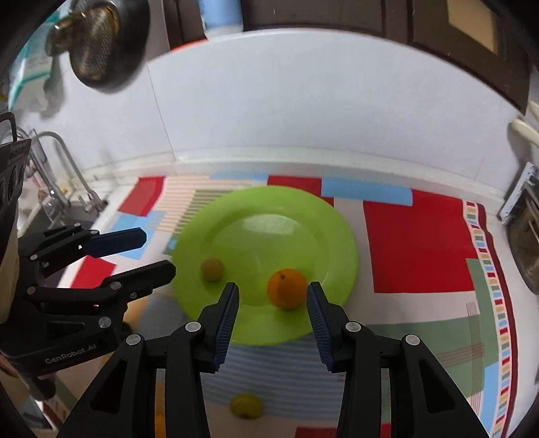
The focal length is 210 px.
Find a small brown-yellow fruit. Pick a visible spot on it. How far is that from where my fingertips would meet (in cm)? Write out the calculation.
Where the fingertips would meet: at (274, 288), depth ≈ 12.9 cm
Small brown-yellow fruit: at (211, 269), depth ≈ 21.4 cm
Forward = object depth - fingertip depth = 21.4 - 12.9 = 8.5 cm
Right of the fingertips ≈ -6.6 cm
Down from the fingertips ≈ 0.3 cm
Total distance = √(forward² + right² + down²) = √(8.5² + (-6.6)² + 0.3²) = 10.8 cm
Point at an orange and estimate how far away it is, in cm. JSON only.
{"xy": [286, 288], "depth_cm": 18.1}
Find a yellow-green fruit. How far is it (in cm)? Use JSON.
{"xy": [246, 406], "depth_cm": 12.2}
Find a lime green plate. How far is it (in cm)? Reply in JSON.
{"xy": [270, 209], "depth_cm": 28.6}
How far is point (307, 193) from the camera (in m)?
0.287
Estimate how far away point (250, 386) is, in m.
0.153
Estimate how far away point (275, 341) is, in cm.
16.7
